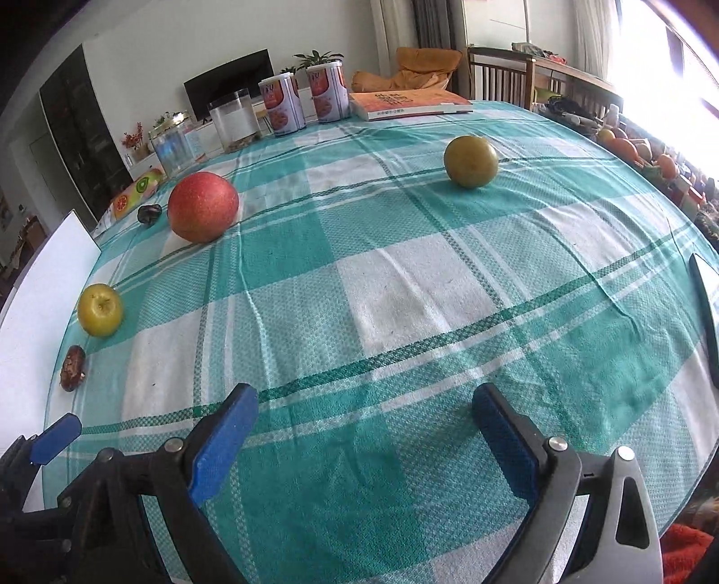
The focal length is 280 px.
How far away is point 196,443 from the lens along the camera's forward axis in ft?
0.221

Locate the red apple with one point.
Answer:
(203, 207)

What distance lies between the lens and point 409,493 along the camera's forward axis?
9.2 cm

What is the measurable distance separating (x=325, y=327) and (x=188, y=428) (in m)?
0.097

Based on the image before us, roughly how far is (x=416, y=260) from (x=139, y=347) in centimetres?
21.4

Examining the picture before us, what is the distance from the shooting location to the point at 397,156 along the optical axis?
272 mm

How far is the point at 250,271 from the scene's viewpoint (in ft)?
0.617

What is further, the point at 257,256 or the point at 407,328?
the point at 257,256

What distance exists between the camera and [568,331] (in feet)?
0.401

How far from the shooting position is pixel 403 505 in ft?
0.293

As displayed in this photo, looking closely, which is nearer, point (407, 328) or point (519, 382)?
point (519, 382)

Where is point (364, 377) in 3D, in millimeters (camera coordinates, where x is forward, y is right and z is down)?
(127, 0, 32)

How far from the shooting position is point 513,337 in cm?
12.6

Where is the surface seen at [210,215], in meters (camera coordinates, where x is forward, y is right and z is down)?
(0.193, -0.125, -0.077)

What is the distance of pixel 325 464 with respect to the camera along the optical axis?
103 mm

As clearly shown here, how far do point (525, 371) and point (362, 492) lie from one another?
0.303 feet

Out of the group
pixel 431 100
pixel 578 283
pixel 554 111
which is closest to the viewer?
pixel 578 283

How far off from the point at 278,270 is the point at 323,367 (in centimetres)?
8.5
